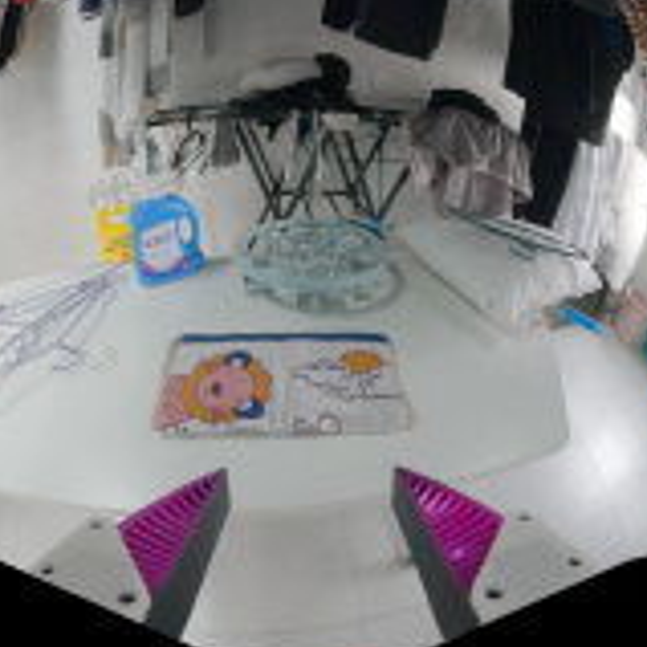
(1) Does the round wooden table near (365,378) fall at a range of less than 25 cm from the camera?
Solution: I can't tell, because I don't see any round wooden table.
(2) Find a pale printed cloth towel and give the pixel.
Solution: (278,388)
